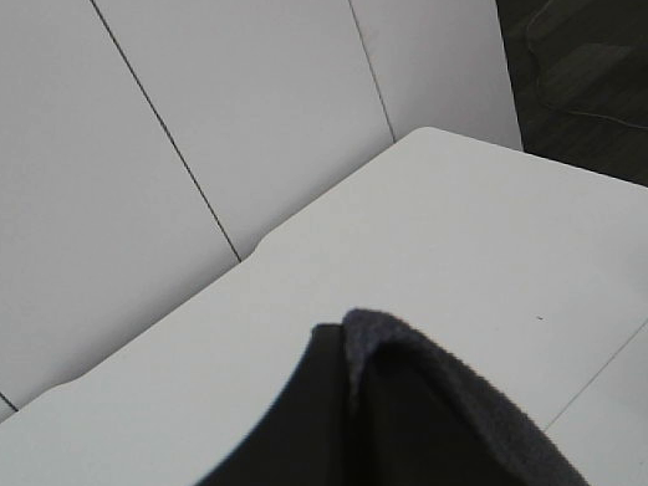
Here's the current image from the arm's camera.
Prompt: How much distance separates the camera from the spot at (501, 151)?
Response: 1041mm

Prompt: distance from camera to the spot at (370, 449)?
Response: 85mm

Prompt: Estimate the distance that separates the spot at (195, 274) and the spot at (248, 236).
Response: 113mm

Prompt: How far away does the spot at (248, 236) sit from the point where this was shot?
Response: 1120mm

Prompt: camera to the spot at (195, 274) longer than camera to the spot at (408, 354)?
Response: yes

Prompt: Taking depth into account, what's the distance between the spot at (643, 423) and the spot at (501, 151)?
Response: 553mm

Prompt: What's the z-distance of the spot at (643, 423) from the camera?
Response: 599mm

